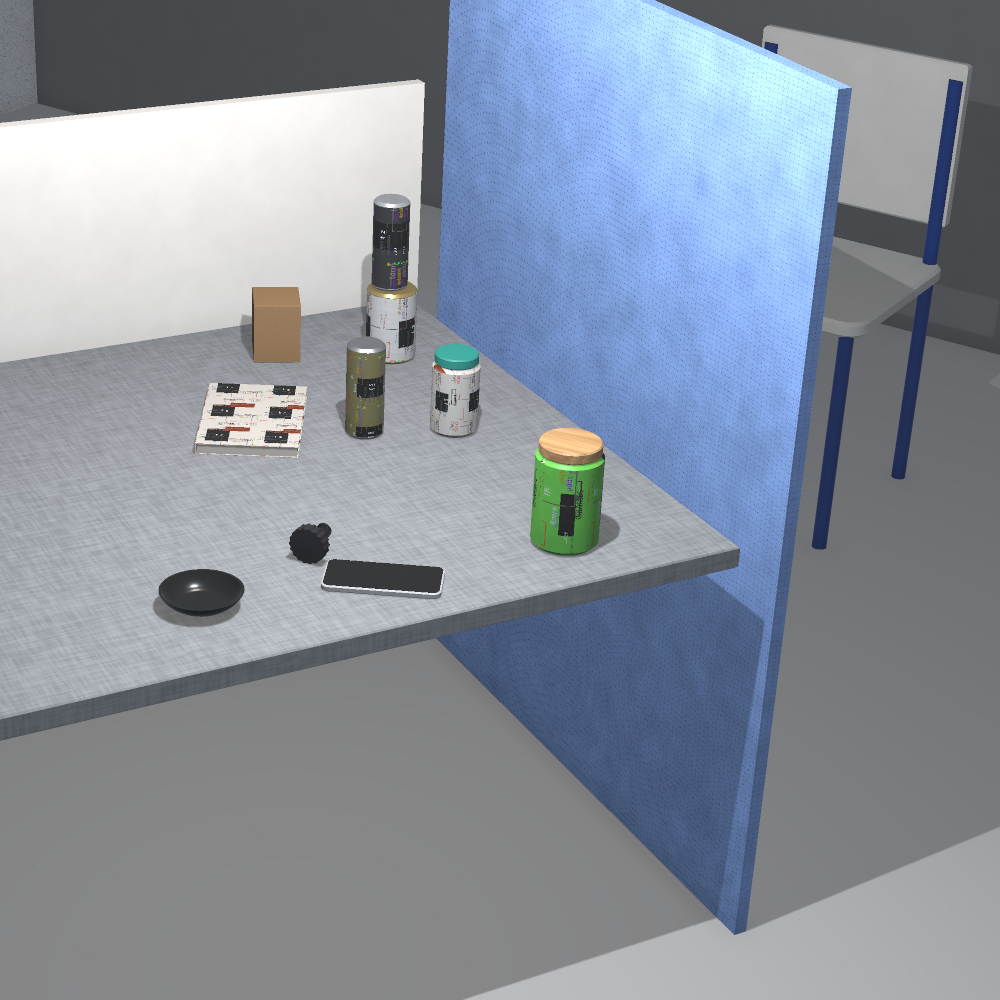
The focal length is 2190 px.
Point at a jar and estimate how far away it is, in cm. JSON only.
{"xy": [455, 391], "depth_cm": 298.9}
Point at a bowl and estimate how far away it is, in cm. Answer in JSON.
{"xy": [201, 592], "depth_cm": 259.7}
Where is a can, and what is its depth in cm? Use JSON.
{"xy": [365, 387], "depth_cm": 296.8}
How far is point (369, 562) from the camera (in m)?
2.676
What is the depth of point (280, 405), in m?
3.055
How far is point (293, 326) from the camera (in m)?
3.206
